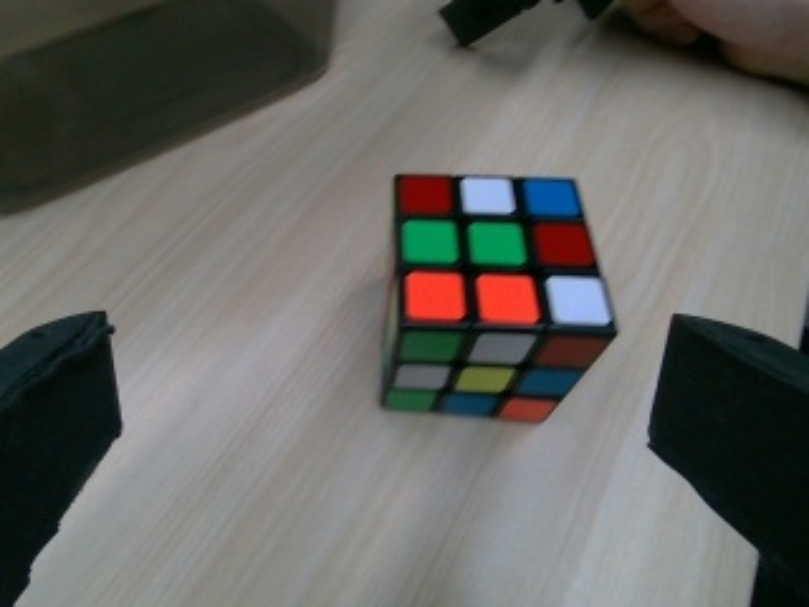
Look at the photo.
please estimate depth for the puzzle cube located at [496, 299]
Answer in cm. 14.3
Set the gripper width for the puzzle cube located at [496, 299]: how wide is it in cm? 5.7
